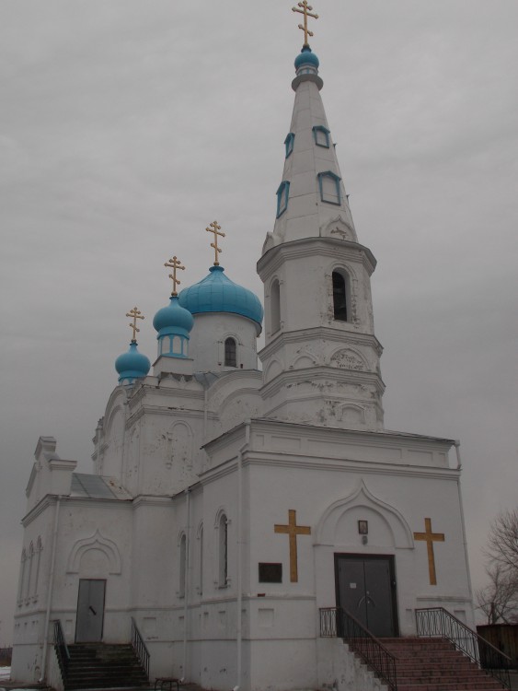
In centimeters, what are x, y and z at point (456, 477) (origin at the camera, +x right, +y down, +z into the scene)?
(392, 262, 1432)

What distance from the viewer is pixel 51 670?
15562mm

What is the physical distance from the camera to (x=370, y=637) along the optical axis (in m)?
11.0

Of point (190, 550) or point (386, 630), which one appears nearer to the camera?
point (386, 630)

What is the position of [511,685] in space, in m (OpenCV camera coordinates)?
(4.27, 5.75, 12.25)

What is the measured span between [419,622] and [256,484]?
149 inches

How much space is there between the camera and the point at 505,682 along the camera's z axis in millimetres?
11531

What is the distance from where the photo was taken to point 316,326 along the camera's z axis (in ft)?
48.1

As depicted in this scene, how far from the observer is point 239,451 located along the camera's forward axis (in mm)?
13000

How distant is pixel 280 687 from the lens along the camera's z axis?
38.0 feet

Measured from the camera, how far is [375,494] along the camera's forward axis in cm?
1347

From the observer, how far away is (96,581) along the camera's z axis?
16953 millimetres

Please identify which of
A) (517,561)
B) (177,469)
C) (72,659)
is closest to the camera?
(72,659)

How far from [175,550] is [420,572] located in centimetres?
622

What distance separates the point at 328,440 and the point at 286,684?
4.20 m

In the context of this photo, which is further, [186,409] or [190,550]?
[186,409]

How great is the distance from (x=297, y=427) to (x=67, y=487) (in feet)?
23.2

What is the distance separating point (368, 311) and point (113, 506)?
7.90m

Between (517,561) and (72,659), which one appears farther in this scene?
(517,561)

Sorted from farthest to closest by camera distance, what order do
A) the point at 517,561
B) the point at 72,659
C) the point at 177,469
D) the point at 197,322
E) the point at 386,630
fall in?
the point at 517,561, the point at 197,322, the point at 177,469, the point at 72,659, the point at 386,630

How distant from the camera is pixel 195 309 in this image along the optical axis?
2212cm

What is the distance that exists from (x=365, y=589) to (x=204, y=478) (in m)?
3.92

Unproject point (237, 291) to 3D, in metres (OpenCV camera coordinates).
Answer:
(-0.66, -1.67, 22.38)
